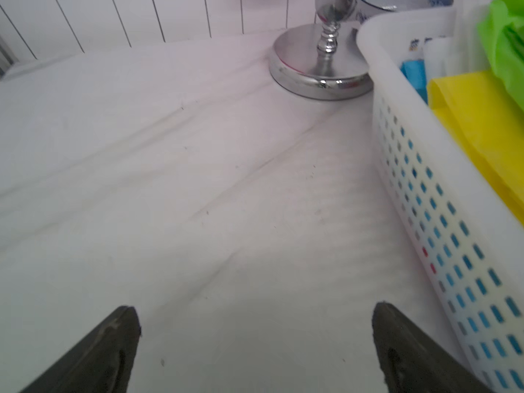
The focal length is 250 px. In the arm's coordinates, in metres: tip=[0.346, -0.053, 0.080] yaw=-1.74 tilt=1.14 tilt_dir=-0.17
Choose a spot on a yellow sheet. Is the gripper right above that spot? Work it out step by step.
Yellow sheet: pixel (494, 139)
Going straight down, the gripper lands at: (245, 337)
Gap right in the picture ≈ 0.137 m
Gap up in the picture ≈ 0.076 m
Picture right, in the arm's axes = (cos(yaw), sin(yaw)) = (cos(-1.74), sin(-1.74)) = (-0.168, -0.986)
Picture up, in the arm's axes = (-sin(yaw), cos(yaw)) = (0.986, -0.168)
Move = gap right × picture right + gap up × picture up = 0.137 × (-0.168, -0.986) + 0.076 × (0.986, -0.168) = (0.052, -0.148) m
New position = tip + move = (0.346, -0.053) + (0.052, -0.148) = (0.398, -0.201) m
Length of the move = √(0.052² + (-0.148)²) = 0.157 m
Lined up (within 0.02 m)? 0.157 ≥ 0.02, so no
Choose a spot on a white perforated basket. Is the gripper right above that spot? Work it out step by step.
White perforated basket: pixel (501, 320)
Going straight down, the gripper lands at: (245, 337)
Gap right in the picture ≈ 0.111 m
Gap up in the picture ≈ -0.001 m
Picture right, in the arm's axes = (cos(yaw), sin(yaw)) = (cos(-1.74), sin(-1.74)) = (-0.168, -0.986)
Picture up, in the arm's axes = (-sin(yaw), cos(yaw)) = (0.986, -0.168)
Move = gap right × picture right + gap up × picture up = 0.111 × (-0.168, -0.986) + (-0.001) × (0.986, -0.168) = (-0.020, -0.109) m
New position = tip + move = (0.346, -0.053) + (-0.020, -0.109) = (0.326, -0.162) m
Length of the move = √((-0.020)² + (-0.109)²) = 0.111 m
Lined up (within 0.02 m)? 0.111 ≥ 0.02, so no
